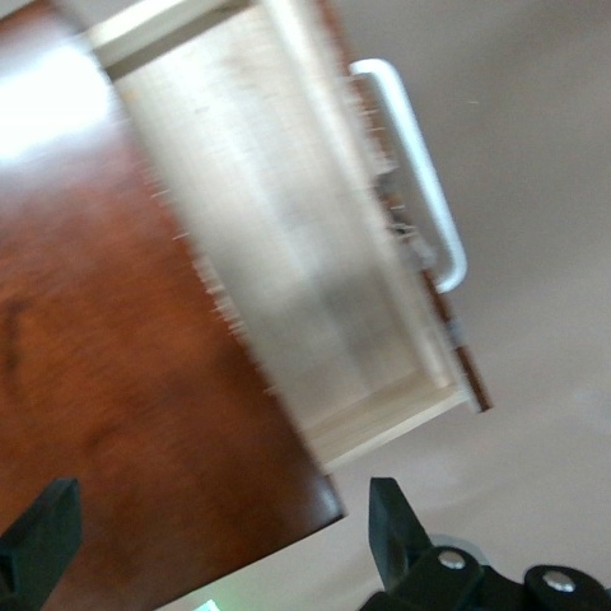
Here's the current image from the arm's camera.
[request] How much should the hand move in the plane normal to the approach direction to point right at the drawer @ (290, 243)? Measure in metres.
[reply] 0.035 m to the right; 0.093 m up
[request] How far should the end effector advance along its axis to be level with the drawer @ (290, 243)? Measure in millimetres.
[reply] 200 mm
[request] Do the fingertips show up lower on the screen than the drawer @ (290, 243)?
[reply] yes
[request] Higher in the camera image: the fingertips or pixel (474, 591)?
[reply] the fingertips
